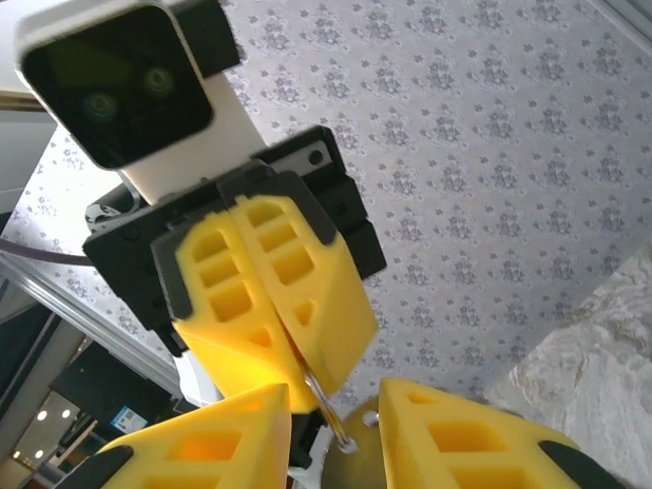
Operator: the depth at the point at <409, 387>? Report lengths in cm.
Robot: approx. 8.5 centimetres
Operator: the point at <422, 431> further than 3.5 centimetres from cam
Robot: yes
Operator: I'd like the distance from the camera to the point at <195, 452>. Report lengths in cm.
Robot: approx. 7.3 centimetres
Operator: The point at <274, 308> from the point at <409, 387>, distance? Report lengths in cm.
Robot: approx. 3.9 centimetres
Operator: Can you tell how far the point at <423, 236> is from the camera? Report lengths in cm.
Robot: approx. 75.0 centimetres
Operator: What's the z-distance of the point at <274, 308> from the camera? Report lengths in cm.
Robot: approx. 10.5 centimetres
